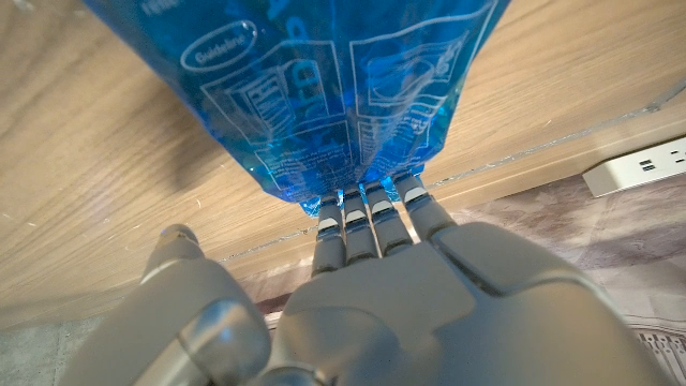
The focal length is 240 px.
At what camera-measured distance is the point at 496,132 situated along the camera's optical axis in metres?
0.195

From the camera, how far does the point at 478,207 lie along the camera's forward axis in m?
0.511

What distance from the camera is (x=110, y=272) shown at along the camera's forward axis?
317 millimetres

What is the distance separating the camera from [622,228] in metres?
0.409

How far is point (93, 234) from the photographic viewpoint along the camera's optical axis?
20.0cm

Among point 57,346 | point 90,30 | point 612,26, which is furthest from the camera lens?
point 57,346

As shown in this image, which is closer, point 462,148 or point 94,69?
point 94,69

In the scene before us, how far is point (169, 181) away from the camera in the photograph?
152 mm

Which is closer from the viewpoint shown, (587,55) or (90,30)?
(90,30)

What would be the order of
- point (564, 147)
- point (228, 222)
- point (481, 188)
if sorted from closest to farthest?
point (228, 222) < point (564, 147) < point (481, 188)

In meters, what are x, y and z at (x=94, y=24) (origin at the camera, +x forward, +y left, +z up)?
(0.071, 0.071, 0.047)

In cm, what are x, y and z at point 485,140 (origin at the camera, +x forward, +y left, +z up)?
(20.6, -12.6, 4.5)

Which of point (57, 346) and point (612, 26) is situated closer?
point (612, 26)

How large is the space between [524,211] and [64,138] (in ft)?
2.021

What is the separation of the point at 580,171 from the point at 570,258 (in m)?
0.147

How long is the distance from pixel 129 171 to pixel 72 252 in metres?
0.171

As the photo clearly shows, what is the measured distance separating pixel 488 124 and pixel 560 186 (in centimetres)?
43.0

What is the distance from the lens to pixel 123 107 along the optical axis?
9.7 cm

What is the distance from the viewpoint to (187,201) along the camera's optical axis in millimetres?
182

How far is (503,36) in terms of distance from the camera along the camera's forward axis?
10.8cm

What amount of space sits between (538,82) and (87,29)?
21.1 cm

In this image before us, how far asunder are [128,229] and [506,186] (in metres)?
0.499

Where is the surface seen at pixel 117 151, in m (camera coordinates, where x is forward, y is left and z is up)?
(0.118, 0.109, 0.021)
